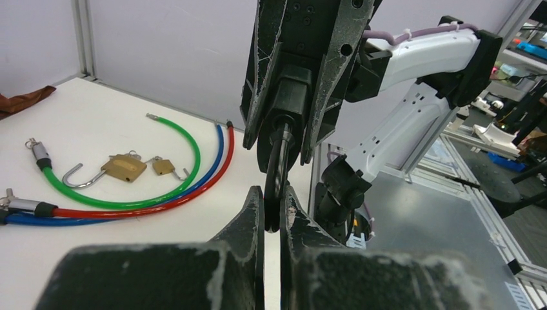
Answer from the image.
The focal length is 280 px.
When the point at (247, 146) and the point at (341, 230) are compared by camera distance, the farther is the point at (341, 230).
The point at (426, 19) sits 64.0 cm from the camera.
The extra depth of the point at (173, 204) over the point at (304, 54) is 31.7 cm.
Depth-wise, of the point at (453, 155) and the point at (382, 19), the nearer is the point at (382, 19).
